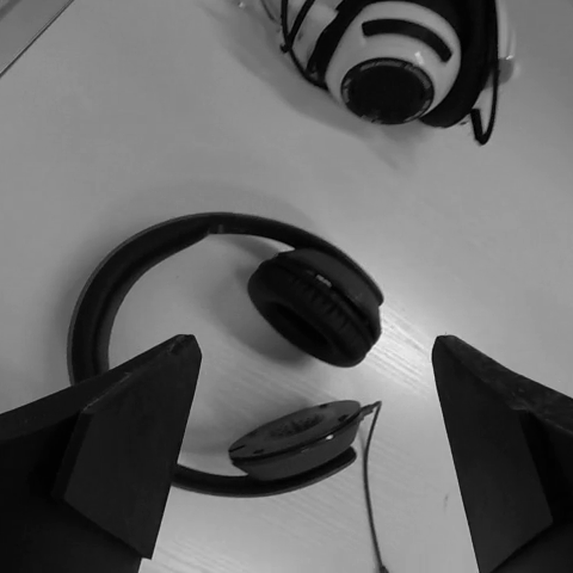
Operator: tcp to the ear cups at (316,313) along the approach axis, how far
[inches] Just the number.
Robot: 3.3
